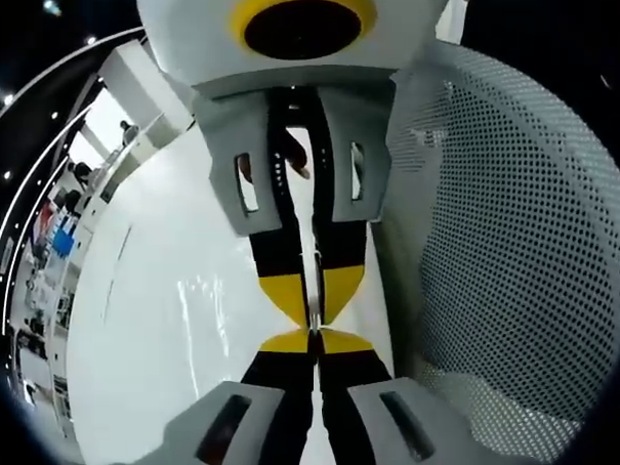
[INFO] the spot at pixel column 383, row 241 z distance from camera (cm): 19.8
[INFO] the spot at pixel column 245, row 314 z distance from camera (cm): 20.6
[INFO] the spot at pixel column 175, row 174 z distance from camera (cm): 49.0
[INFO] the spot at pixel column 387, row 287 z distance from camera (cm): 17.7
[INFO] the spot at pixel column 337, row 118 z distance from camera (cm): 7.5
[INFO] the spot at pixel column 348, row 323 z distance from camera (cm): 16.9
